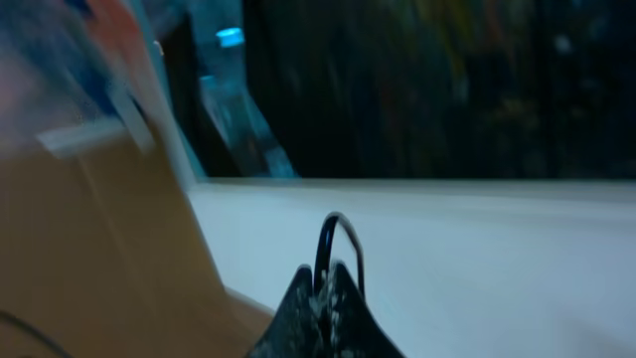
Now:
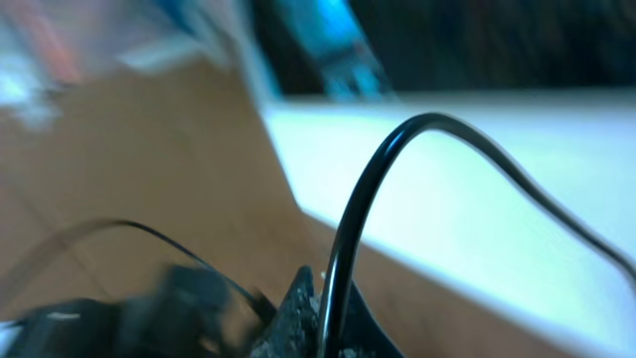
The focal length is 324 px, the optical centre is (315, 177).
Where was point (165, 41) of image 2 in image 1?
[89, 124]
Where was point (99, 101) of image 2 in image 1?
[3, 181]
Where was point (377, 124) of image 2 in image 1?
[290, 205]
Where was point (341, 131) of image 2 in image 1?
[257, 211]
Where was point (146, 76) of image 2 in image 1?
[64, 156]
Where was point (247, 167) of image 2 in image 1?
[169, 248]
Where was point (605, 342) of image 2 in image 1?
out of view
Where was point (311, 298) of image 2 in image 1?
on the gripper
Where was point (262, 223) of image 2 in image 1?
[182, 309]
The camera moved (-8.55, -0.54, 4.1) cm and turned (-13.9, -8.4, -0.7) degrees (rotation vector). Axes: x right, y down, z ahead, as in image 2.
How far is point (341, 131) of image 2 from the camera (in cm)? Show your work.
In image 1: (257, 211)
Lens distortion: small
With the camera's turn undone = (257, 211) rotated by (13.9, 8.4, 0.7) degrees = (305, 132)
Parallax in x = 305 − 341 = -36 px
Pixels from centre = 305 − 315 = -10 px
Depth = (focal length × move right − pixels from centre × move ahead) / parallax = (324 × (-8.55) − (-10) × 4.1) / (-36) = (-2770.2 − (-41)) / (-36) = -2729.2 / (-36) = 75.8 cm
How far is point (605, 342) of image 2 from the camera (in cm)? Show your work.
In image 1: out of view, so can't triangulate
Depth by eye ≈ 44.6 cm
